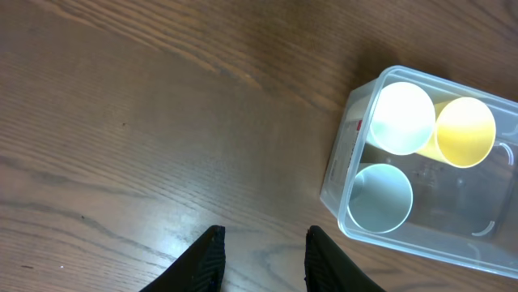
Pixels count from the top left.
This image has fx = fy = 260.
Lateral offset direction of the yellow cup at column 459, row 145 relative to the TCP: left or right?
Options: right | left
right
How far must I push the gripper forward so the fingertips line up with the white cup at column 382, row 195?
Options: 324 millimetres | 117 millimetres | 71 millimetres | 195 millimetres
195 millimetres
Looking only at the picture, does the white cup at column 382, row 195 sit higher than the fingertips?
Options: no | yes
yes
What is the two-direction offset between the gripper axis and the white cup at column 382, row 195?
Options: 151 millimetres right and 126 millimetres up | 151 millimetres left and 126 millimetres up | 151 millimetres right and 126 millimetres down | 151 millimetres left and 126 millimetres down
151 millimetres right and 126 millimetres down
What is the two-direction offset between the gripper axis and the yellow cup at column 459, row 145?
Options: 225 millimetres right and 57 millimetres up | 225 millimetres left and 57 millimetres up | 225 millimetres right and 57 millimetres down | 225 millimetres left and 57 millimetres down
225 millimetres right and 57 millimetres down
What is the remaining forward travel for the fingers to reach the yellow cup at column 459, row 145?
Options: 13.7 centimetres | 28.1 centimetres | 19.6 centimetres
19.6 centimetres
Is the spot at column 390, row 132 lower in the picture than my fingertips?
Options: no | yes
no
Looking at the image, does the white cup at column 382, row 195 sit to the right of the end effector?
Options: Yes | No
Yes
